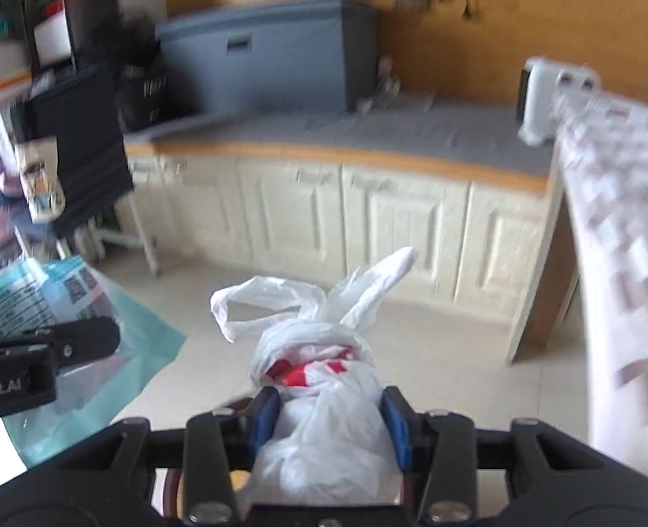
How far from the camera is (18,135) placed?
0.879 meters

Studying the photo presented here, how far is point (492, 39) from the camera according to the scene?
1214 mm

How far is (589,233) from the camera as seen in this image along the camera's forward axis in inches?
10.87

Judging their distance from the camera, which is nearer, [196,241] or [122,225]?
[196,241]

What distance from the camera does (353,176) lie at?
112.2 cm

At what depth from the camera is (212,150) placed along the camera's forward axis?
123.9 centimetres

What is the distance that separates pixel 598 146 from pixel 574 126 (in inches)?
2.39

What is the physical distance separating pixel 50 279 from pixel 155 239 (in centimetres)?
163.4

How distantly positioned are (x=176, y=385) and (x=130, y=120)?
3.126ft

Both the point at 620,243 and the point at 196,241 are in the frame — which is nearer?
the point at 620,243

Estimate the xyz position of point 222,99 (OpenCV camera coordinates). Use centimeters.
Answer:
(-36.9, -59.9, 136.8)

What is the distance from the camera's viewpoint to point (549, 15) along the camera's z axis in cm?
107.0

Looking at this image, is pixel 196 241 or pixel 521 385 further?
pixel 196 241

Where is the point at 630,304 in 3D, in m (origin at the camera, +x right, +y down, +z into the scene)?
(0.178, 0.020, 0.187)

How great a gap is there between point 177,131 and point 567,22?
1.438 meters

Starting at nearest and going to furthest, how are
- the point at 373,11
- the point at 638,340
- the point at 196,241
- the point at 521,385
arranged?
the point at 638,340 < the point at 521,385 < the point at 373,11 < the point at 196,241

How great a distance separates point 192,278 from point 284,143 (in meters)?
0.689

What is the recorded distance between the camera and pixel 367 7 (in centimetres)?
119.6

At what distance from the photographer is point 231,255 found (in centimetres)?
153.0

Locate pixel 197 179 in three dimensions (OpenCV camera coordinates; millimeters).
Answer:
(-445, -299, 1368)

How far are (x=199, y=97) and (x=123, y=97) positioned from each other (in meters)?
0.292

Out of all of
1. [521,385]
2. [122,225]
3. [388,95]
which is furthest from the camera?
[122,225]

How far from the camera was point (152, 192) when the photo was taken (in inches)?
59.15
